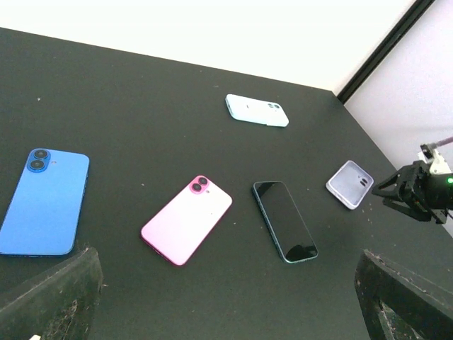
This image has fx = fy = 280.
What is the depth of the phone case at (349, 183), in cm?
59.9
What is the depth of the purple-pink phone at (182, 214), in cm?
38.9
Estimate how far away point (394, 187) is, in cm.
52.8
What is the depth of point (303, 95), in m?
0.810
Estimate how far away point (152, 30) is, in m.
0.588
